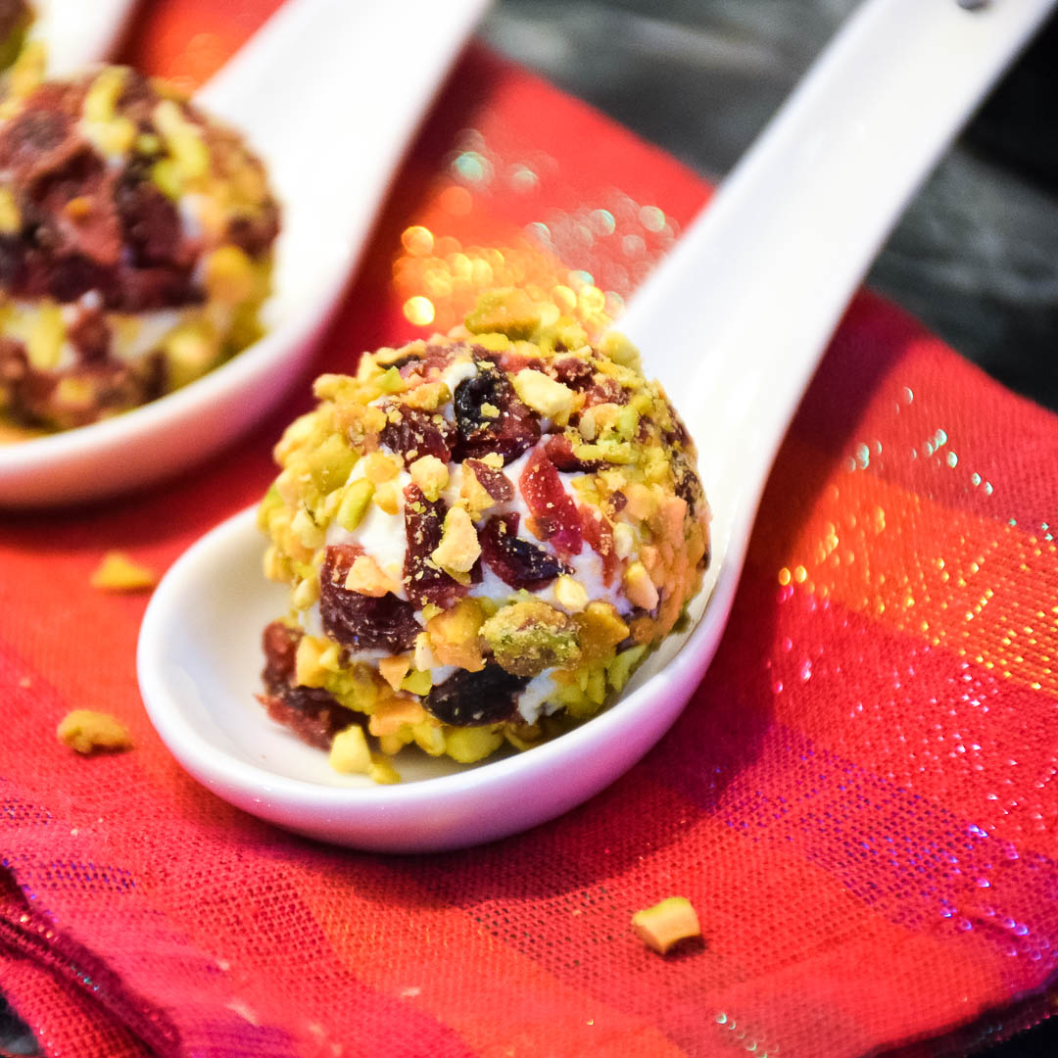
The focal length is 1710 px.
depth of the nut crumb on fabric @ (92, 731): 0.130 meters.
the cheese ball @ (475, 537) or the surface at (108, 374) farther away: The surface at (108, 374).
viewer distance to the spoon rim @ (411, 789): 0.117 meters.
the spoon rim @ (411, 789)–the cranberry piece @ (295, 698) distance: 0.015 meters.
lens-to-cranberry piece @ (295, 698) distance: 0.127 meters.
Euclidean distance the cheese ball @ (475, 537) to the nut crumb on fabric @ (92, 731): 0.037 meters.
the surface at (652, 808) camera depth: 0.126 meters.
